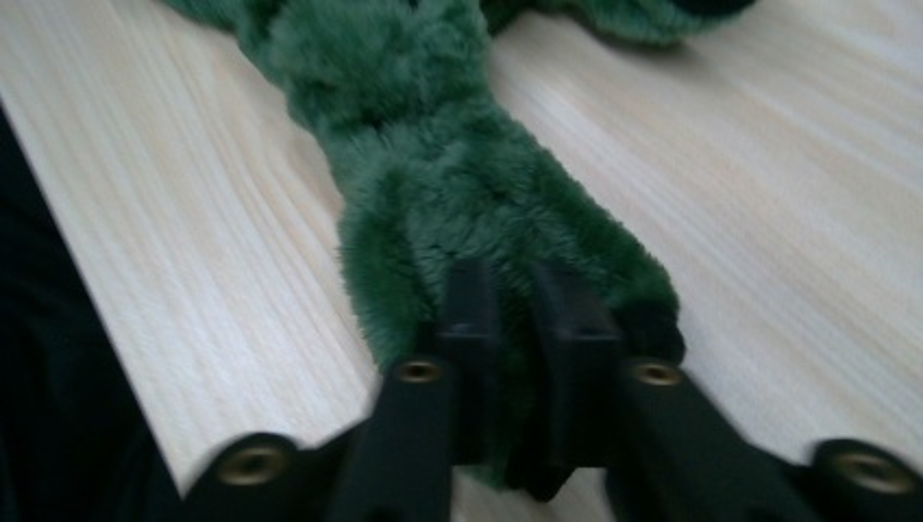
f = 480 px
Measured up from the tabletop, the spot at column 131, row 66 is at 0.0 centimeters.
